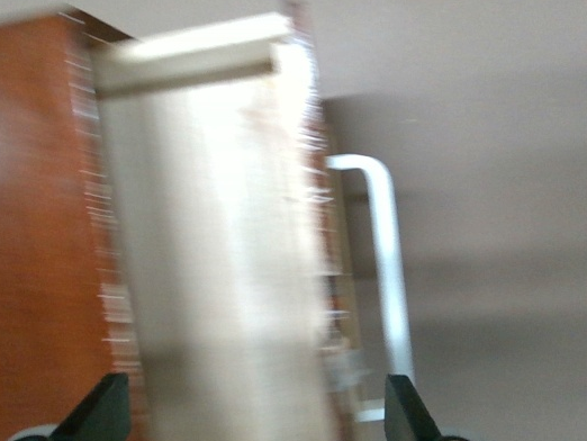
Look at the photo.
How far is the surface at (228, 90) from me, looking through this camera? Roughly 28.1 centimetres.
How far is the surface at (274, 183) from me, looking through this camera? Roughly 29.0 centimetres.
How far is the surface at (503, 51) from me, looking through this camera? Roughly 37.1 centimetres.
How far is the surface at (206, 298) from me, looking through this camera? Roughly 29.2 centimetres.
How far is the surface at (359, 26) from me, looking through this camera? Roughly 38.6 centimetres.
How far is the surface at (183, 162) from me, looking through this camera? Roughly 28.2 centimetres.
